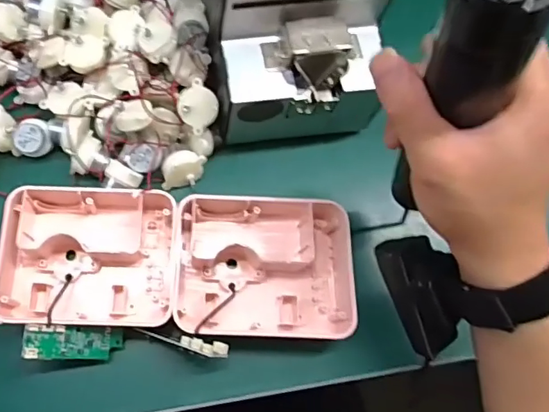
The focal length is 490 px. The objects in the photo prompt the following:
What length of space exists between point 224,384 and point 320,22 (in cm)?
27.6

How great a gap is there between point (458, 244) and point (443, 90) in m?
0.08

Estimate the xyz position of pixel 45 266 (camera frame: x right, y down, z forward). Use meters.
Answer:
(-0.178, 0.047, 0.362)

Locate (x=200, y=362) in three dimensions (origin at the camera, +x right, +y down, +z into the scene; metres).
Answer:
(-0.059, 0.118, 0.382)

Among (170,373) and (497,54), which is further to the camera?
(170,373)

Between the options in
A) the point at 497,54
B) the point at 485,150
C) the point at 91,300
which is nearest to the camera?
the point at 497,54

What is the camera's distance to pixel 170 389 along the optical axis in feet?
1.22

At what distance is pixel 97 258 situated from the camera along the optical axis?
14.57 inches

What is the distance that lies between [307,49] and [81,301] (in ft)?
0.83

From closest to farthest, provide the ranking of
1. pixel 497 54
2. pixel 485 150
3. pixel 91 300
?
1. pixel 497 54
2. pixel 485 150
3. pixel 91 300

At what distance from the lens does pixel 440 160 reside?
0.843ft

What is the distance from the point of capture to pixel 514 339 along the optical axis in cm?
30.0

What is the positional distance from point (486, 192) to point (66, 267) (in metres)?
0.29

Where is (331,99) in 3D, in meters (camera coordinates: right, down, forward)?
(0.040, -0.081, 0.380)

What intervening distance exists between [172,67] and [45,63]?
105 millimetres

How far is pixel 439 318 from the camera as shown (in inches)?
12.59

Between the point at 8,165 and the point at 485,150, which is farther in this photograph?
the point at 8,165

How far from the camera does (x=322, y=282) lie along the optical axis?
40.6 centimetres

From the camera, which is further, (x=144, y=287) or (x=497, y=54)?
(x=144, y=287)

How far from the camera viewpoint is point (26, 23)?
392mm

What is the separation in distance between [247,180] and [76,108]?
0.17 m

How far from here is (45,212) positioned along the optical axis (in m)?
0.38

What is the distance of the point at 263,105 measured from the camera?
37.1 centimetres
